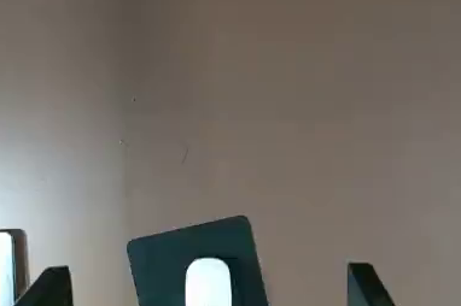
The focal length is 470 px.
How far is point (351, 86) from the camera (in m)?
0.607
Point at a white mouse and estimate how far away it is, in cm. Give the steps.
Pixel: (206, 284)
Endpoints: (186, 302), (231, 302)
Apparent span = 231 − 186 = 45 px
True span ≈ 5.6 cm
Distance from the camera = focal length × true span ÷ apparent span = 470 × 5.6 ÷ 45 = 58.5 cm
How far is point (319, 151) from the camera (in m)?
0.607
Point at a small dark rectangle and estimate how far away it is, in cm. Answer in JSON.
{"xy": [161, 257], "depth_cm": 61.1}
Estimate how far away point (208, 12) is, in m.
0.615
